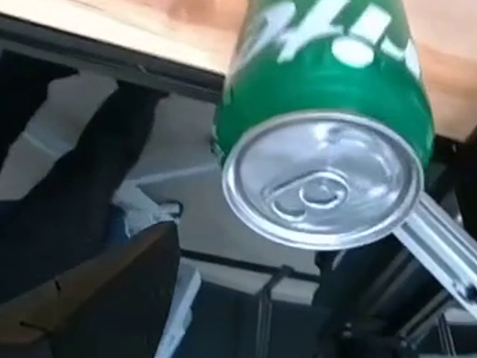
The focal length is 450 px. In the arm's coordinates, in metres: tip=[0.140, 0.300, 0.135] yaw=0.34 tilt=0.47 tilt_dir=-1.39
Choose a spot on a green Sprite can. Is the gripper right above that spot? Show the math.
Green Sprite can: pixel (325, 123)
Spot straight below the gripper: (349, 178)
Error right in the picture ≈ -0.007 m
Error up in the picture ≈ 0.016 m
Picture right, in the arm's axes = (cos(yaw), sin(yaw)) = (cos(0.34), sin(0.34)) = (0.943, 0.333)
Picture up, in the arm's axes = (-sin(yaw), cos(yaw)) = (-0.333, 0.943)
Move = error right × picture right + error up × picture up = -0.007 × (0.943, 0.333) + 0.016 × (-0.333, 0.943) = (-0.012, 0.013) m
New position = tip + move = (0.140, 0.300) + (-0.012, 0.013) = (0.128, 0.313) m
Distance to move = √((-0.012)² + 0.013²) = 0.018 m
Lined up (within 0.02 m)? 0.018 < 0.02, so yes
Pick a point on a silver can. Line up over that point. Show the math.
Silver can: pixel (321, 170)
Spot straight below the gripper: (349, 178)
Error right in the picture ≈ -0.008 m
Error up in the picture ≈ 0.002 m
Picture right, in the arm's axes = (cos(yaw), sin(yaw)) = (cos(0.34), sin(0.34)) = (0.943, 0.333)
Picture up, in the arm's axes = (-sin(yaw), cos(yaw)) = (-0.333, 0.943)
Move = error right × picture right + error up × picture up = -0.008 × (0.943, 0.333) + 0.002 × (-0.333, 0.943) = (-0.008, -0.001) m
New position = tip + move = (0.140, 0.300) + (-0.008, -0.001) = (0.132, 0.299) m
Distance to move = √((-0.008)² + (-0.001)²) = 0.008 m
Lined up to begin with (within 0.02 m)? 0.008 < 0.02, so yes
